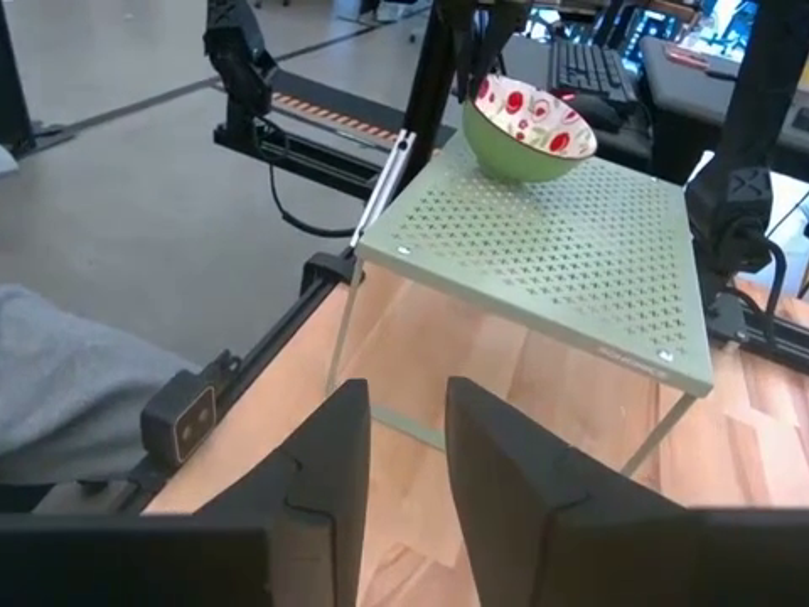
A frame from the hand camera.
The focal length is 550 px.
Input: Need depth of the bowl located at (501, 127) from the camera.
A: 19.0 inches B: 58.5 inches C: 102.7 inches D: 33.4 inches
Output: A
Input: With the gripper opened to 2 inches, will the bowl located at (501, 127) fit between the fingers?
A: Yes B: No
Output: B
